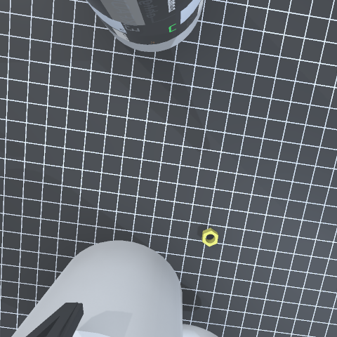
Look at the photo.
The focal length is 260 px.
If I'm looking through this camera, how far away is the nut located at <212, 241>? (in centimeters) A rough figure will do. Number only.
17
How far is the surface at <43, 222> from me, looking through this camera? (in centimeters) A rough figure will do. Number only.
18
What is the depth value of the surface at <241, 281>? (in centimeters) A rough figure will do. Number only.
18
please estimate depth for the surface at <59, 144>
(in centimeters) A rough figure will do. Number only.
17
